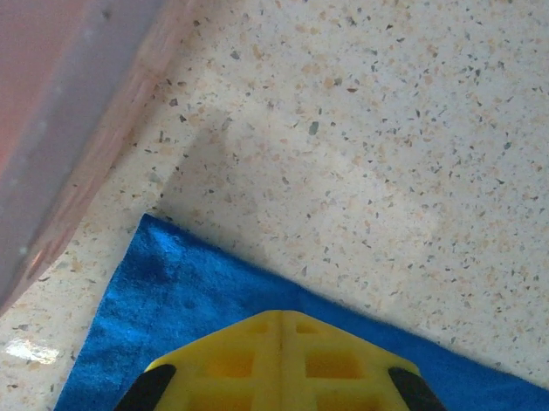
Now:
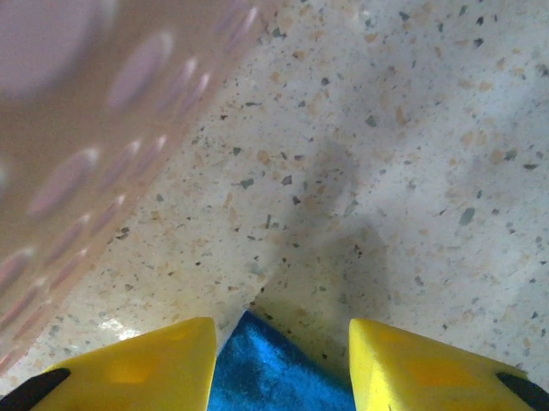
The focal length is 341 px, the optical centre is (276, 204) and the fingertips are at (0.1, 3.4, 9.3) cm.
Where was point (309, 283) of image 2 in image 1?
[200, 186]
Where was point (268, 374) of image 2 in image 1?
[171, 260]
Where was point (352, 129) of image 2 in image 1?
[221, 61]
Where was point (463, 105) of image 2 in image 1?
[301, 44]
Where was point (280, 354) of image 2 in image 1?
[179, 239]
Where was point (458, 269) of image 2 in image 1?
[312, 169]
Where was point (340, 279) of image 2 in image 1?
[224, 182]
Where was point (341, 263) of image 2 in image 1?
[224, 169]
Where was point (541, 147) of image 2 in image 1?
[357, 75]
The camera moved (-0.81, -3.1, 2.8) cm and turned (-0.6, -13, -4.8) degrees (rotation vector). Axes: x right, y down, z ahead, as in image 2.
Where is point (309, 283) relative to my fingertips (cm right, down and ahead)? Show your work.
Same point in image 1: (200, 186)
Lens distortion: small
Corrected for the turn = (200, 186) rotated by (0.6, 13, 4.8) degrees = (280, 180)
Disparity in y = 180 - 283 = -103 px
Pixels from centre = 180 - 204 = -24 px
Depth = (focal length · move down - pixels from centre · move ahead) / disparity = (341 · (-3.1) - (-24) · 2.8) / (-103) = (-1057.1 - (-67.2)) / (-103) = -989.9 / (-103) = 9.6 cm
Right of the camera = (x - centre x) · depth / focal length = (309 - 276) · 9.6 / 341 = 0.9 cm
Down from the camera = (y - centre y) · depth / focal length = (283 - 204) · 9.6 / 341 = 2.2 cm
Offset = (right, down, depth) - fingertips = (0.9, 2.2, 9.6) - (0.1, 3.4, 9.3) = (0.8, -1.2, 0.3) cm
Would closing now pinch that exact spot? maybe
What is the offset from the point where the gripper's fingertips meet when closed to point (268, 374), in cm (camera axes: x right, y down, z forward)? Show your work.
Same point in image 1: (171, 260)
Lens distortion: small
Corrected for the turn = (171, 260) rotated by (0.6, 13, 4.8) degrees = (248, 249)
Disparity in y = 249 - 374 = -125 px
Pixels from centre = 249 - 204 = 45 px
Depth = (focal length · move down - pixels from centre · move ahead) / disparity = (341 · (-3.1) - 45 · 2.8) / (-125) = (-1057.1 - 126) / (-125) = -1183.1 / (-125) = 9.5 cm
Right of the camera = (x - centre x) · depth / focal length = (268 - 276) · 9.5 / 341 = -0.2 cm
Down from the camera = (y - centre y) · depth / focal length = (374 - 204) · 9.5 / 341 = 4.7 cm
Offset = (right, down, depth) - fingertips = (-0.2, 4.7, 9.5) - (0.1, 3.4, 9.3) = (-0.3, 1.3, 0.2) cm
Would closing now pinch that exact spot? maybe
